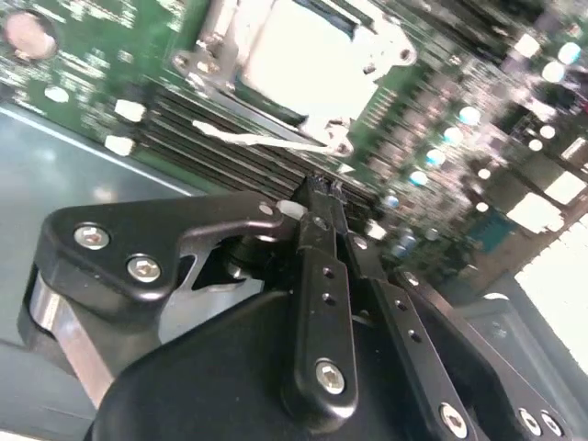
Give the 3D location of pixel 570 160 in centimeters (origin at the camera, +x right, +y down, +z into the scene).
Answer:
(14.6, -3.1, 18.9)

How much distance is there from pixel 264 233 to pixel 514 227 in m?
0.178

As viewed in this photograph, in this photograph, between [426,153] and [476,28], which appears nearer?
[476,28]

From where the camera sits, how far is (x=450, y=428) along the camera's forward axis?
0.062 metres

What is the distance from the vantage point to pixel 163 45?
175mm

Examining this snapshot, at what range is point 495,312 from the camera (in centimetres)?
19.4

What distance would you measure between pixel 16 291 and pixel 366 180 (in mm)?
279

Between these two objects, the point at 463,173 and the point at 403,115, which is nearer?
the point at 403,115

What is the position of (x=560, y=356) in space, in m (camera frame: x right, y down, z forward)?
(0.124, 0.063, 0.166)

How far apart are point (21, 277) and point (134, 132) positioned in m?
0.179

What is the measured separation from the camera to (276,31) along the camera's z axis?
0.165 m

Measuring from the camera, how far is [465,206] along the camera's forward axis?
22.3 cm

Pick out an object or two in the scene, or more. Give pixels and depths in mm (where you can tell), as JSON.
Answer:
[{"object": "silver cpu cover", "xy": [231, 38], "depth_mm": 168}, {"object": "thin wire locking lever", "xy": [262, 141]}]

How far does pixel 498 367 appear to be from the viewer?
89 millimetres

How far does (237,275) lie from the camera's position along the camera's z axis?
0.354 ft

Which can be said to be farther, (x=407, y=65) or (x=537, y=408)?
(x=407, y=65)

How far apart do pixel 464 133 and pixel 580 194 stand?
2.57 inches

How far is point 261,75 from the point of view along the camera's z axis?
6.89 inches
